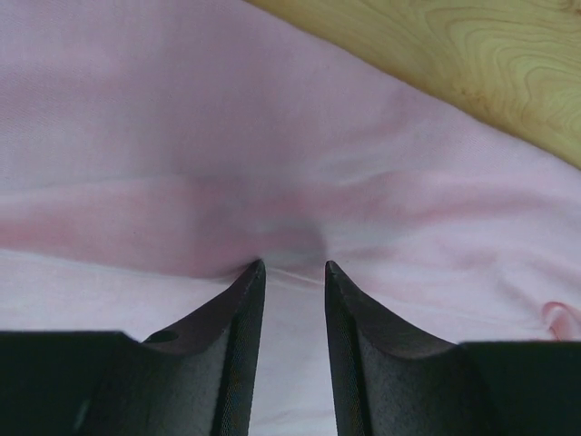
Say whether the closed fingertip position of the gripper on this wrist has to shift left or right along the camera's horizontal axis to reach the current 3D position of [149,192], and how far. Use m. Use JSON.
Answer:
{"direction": "left", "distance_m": 0.051}

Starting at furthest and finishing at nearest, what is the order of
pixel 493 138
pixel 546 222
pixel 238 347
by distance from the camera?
pixel 546 222, pixel 493 138, pixel 238 347

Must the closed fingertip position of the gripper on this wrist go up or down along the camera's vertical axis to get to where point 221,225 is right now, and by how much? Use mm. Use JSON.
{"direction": "up", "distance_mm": 18}

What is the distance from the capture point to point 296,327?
181 mm

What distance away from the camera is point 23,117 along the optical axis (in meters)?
0.10

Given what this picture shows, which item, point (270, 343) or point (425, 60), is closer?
point (425, 60)

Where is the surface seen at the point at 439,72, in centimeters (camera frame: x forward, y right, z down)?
(12.3, 5.0, -5.2)

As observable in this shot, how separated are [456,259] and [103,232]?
159 mm

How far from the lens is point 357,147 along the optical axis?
13.2cm

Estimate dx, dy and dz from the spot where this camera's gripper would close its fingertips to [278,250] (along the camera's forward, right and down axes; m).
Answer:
(0.002, -0.007, -0.008)

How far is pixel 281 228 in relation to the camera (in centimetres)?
14.6

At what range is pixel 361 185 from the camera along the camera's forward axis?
143 mm

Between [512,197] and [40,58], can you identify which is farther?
[512,197]

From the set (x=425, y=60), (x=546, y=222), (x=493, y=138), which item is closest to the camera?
(x=425, y=60)

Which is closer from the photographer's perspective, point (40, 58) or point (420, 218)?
point (40, 58)

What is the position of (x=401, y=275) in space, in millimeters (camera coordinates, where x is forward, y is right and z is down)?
(176, 52, 27)

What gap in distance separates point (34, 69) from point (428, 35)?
11.9 cm

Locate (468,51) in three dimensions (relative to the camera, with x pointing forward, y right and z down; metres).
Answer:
(0.122, 0.060, -0.059)

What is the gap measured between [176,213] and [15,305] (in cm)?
7.5

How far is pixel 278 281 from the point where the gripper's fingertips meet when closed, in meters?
0.01

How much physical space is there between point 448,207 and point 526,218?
48mm

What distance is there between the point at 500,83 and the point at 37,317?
0.667 feet

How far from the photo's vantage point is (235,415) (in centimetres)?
7.8

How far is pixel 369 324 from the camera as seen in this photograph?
82mm

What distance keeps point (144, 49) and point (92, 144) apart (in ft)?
0.11

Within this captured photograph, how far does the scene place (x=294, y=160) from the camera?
0.13 m

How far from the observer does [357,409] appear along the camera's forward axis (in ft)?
0.23
